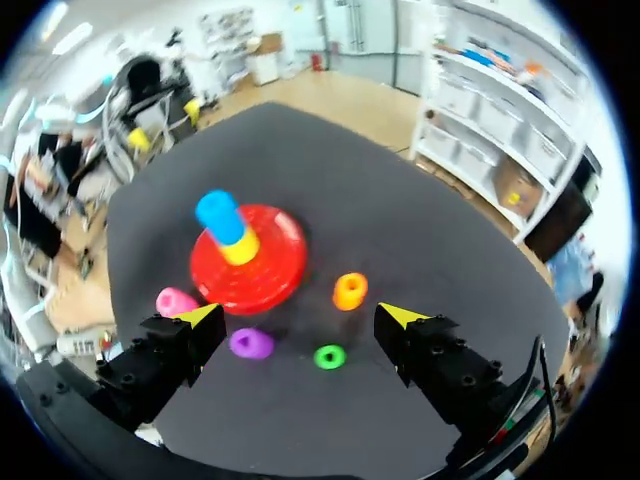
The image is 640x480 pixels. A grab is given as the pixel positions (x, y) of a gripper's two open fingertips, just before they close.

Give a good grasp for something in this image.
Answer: [[326, 376], [333, 337]]

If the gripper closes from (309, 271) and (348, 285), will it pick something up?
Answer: No

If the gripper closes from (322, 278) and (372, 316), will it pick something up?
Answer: Yes

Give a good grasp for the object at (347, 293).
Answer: [[328, 288], [369, 301]]

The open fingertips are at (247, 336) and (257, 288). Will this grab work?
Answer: No

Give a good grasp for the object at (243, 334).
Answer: [[251, 366], [259, 323]]

